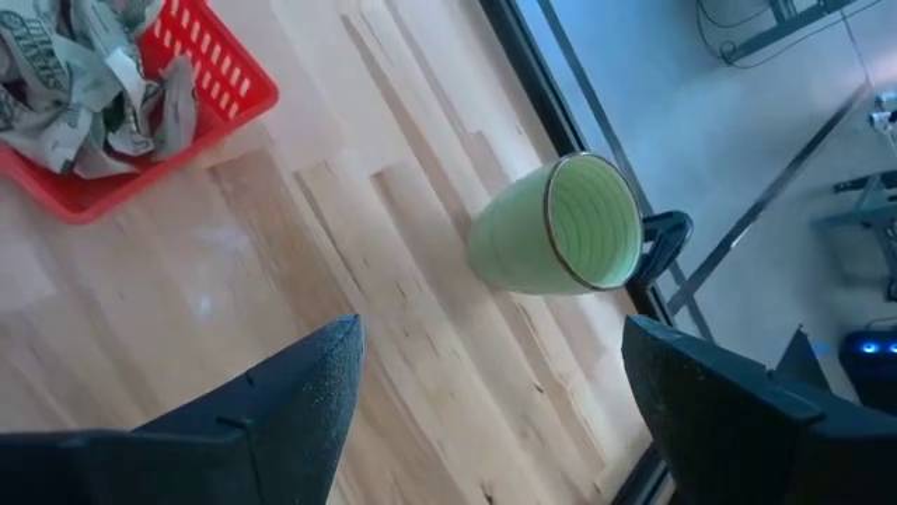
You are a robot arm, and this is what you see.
Measure the sideways offset of the green cup from the jaws.
A. left: 9.0 centimeters B. right: 9.0 centimeters
=> B.
Project the fingertip-to-red basket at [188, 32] vector onto the approach axis: how long is it?
A. 8.3 centimeters B. 17.0 centimeters C. 11.9 centimeters D. 24.4 centimeters
=> B.
In the gripper's own coordinates, how far up or down is the red basket from its approach axis?
A. up: 8.2 centimeters B. down: 8.2 centimeters
=> A.
